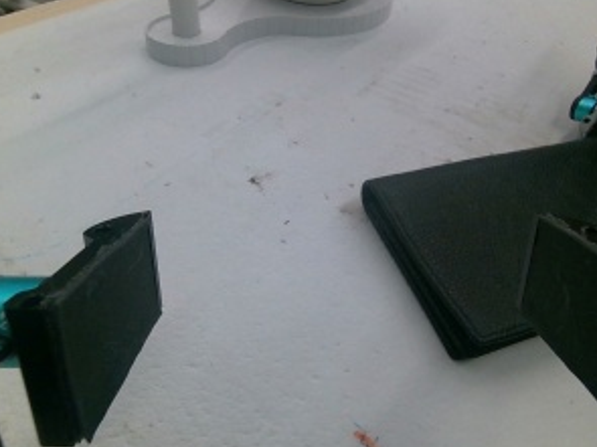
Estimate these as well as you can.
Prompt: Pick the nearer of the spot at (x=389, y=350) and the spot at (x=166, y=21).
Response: spot at (x=389, y=350)

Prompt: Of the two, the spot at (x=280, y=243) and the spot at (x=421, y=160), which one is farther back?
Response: spot at (x=421, y=160)

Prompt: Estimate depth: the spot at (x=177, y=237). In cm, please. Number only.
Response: 20

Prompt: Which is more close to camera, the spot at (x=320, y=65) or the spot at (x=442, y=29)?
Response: spot at (x=320, y=65)

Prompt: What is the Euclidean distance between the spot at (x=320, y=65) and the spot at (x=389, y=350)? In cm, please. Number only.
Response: 23

